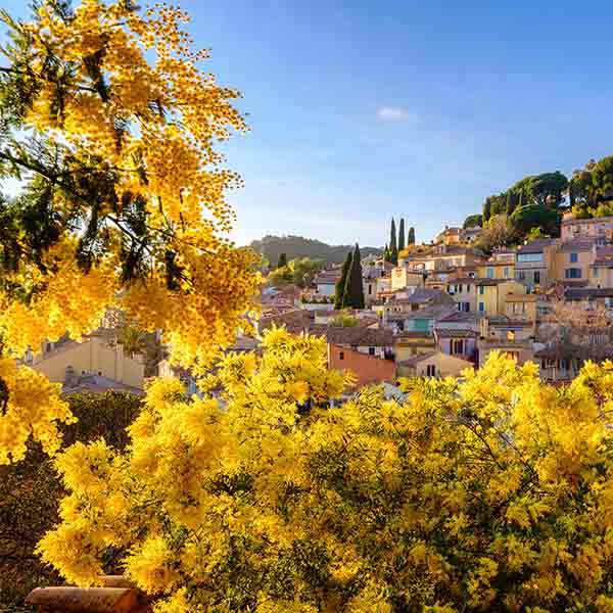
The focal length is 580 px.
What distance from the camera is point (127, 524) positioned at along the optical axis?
6.85 m

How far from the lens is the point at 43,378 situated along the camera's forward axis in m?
4.81

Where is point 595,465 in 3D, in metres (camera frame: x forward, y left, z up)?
(6.83, -3.40, -1.87)

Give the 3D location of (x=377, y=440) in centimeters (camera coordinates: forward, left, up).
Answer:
(758, -93, -176)

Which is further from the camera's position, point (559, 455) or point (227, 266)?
point (559, 455)

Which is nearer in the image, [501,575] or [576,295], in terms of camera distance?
[501,575]

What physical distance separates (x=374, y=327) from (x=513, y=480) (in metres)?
42.3

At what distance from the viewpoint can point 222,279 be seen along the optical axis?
170 inches

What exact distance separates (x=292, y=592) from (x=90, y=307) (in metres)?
3.78

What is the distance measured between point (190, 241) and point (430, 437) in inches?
183

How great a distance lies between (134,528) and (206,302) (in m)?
3.87

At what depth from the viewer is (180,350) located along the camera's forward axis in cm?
475

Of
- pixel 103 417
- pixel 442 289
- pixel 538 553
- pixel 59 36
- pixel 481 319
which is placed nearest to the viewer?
pixel 59 36

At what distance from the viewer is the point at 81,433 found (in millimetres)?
19219

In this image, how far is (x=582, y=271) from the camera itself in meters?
61.1

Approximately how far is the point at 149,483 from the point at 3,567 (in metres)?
10.2

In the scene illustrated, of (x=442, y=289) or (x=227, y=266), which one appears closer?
(x=227, y=266)

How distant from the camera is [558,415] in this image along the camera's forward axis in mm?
7309

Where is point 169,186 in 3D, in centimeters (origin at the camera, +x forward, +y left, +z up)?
(429, 102, 89)

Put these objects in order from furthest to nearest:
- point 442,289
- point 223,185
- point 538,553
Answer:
1. point 442,289
2. point 538,553
3. point 223,185

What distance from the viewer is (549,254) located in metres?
61.3

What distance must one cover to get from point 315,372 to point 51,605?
178 inches

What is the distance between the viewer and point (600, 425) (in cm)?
724
